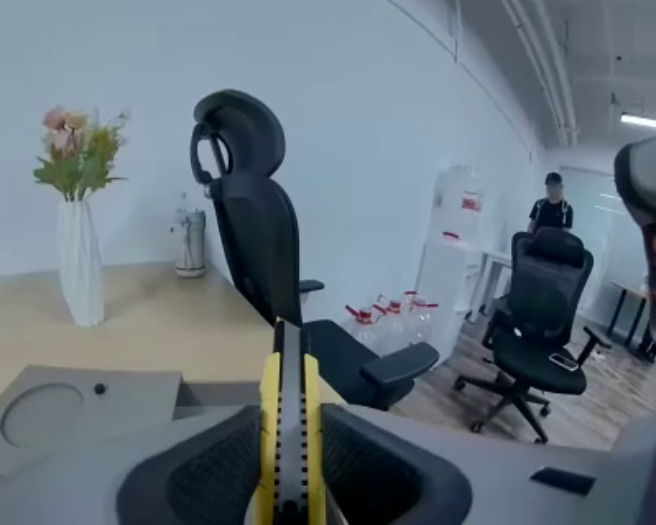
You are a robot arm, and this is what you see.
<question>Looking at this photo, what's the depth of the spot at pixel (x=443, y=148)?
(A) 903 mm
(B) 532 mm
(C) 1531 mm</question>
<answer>(C) 1531 mm</answer>
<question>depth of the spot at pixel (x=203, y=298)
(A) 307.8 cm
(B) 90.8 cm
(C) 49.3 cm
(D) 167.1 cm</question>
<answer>(C) 49.3 cm</answer>
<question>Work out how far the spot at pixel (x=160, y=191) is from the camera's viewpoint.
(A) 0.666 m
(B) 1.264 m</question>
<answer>(A) 0.666 m</answer>
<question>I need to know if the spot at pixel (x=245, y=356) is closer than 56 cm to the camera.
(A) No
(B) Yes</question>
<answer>(B) Yes</answer>
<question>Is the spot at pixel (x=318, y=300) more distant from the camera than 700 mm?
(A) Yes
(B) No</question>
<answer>(A) Yes</answer>
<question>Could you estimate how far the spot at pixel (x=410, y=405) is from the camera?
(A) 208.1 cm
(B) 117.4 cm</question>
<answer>(B) 117.4 cm</answer>
